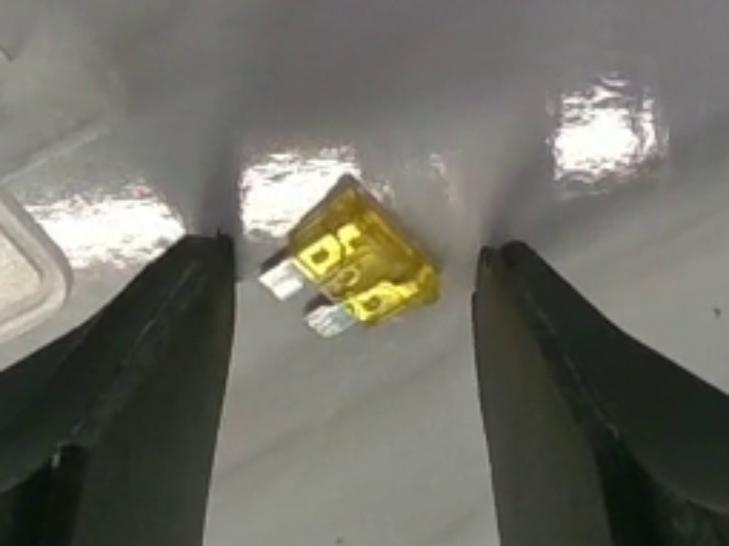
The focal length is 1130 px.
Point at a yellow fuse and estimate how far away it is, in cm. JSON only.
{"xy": [350, 261], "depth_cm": 14.9}
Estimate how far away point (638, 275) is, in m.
0.155
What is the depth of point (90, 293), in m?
0.155
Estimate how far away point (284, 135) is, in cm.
14.2
